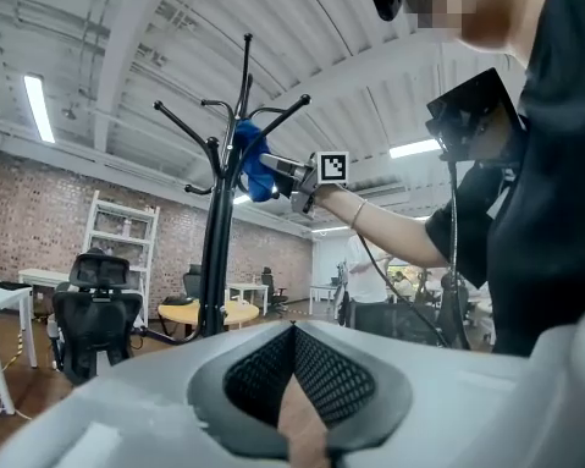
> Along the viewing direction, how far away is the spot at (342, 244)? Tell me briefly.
16.6 feet or so.
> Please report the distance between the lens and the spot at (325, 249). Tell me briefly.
About 17.6 feet.
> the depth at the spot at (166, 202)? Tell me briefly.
About 10.5 feet from the camera.
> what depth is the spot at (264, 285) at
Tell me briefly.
Approximately 15.0 feet.
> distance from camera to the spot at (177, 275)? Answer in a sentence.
The depth is 10.7 feet.
